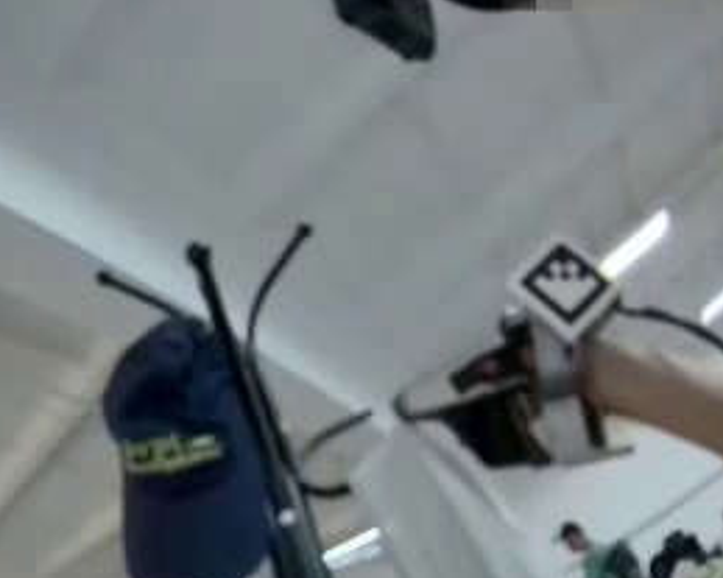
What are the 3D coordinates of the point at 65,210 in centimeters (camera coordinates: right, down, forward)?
(-74.3, -25.7, 95.4)

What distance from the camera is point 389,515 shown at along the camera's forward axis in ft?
1.03

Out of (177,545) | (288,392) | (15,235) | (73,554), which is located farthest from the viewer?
(73,554)

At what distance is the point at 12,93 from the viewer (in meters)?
1.36

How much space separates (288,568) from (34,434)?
3.69 metres

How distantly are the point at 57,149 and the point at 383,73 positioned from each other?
2.00 meters

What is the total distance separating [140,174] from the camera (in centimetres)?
190.0

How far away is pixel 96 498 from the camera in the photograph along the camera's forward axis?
3526 millimetres

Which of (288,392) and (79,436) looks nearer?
(288,392)

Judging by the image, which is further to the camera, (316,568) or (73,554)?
(73,554)

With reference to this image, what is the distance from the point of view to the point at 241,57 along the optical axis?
2.28 meters

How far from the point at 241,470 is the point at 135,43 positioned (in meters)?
2.39

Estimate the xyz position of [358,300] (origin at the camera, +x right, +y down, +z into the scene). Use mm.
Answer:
(-21, 91, 3718)

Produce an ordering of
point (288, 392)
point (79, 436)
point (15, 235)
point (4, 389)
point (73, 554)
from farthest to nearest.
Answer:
point (73, 554)
point (79, 436)
point (4, 389)
point (288, 392)
point (15, 235)

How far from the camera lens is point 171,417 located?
28.7 cm

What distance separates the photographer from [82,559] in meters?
3.70

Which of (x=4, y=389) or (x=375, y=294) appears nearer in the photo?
(x=4, y=389)

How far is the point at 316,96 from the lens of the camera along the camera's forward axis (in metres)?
2.62

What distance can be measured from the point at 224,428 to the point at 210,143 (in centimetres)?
247.3

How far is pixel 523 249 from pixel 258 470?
13.836ft

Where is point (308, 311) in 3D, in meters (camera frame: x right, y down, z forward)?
(-0.292, 0.122, 2.457)

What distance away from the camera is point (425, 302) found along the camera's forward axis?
4.08 meters

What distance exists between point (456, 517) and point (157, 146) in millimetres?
2476
